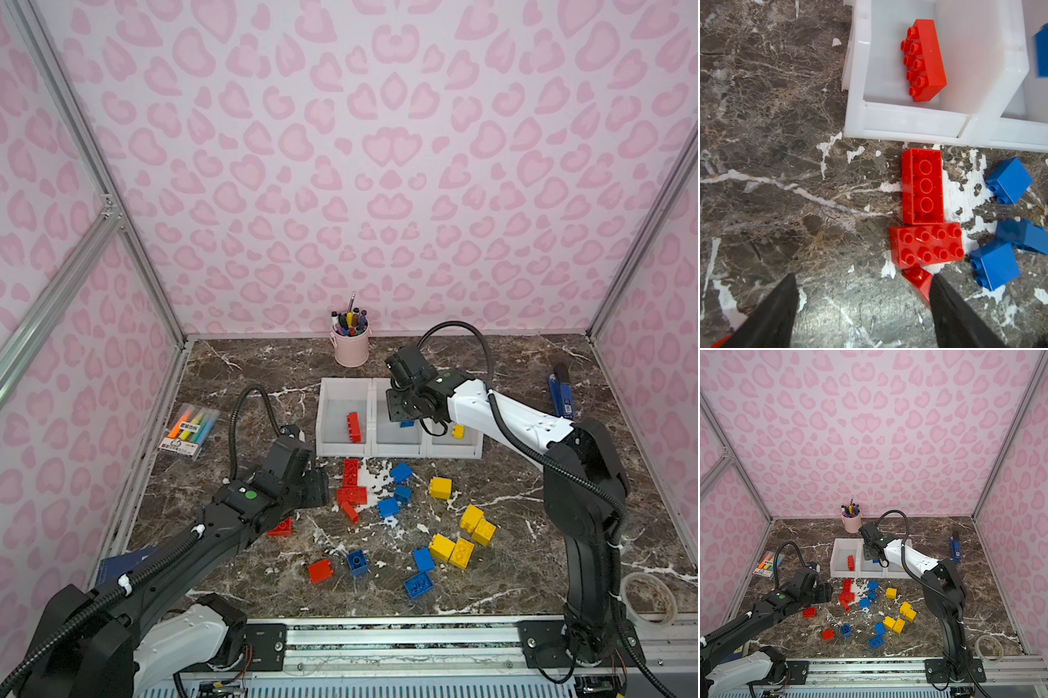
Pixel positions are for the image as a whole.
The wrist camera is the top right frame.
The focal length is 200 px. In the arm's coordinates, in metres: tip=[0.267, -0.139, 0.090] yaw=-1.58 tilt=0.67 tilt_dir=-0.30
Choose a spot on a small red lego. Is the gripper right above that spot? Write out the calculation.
Small red lego: at (919, 281)
Spot straight below the gripper: (839, 251)
Offset right in the picture ≈ 0.062 m
Offset up in the picture ≈ -0.019 m
Picture right, in the arm's axes = (cos(yaw), sin(yaw)) = (cos(-1.58), sin(-1.58)) = (-0.009, -1.000)
Picture up, in the arm's axes = (-sin(yaw), cos(yaw)) = (1.000, -0.009)
Move = offset right × picture right + offset up × picture up = 0.062 × (-0.009, -1.000) + (-0.019) × (1.000, -0.009) = (-0.020, -0.062) m
Goal = tip + move = (0.267, -0.139) + (-0.020, -0.062) = (0.247, -0.201) m
Length of the move = √((-0.020)² + (-0.062)²) = 0.065 m
Lined up (within 0.02 m)? 0.065 ≥ 0.02, so no
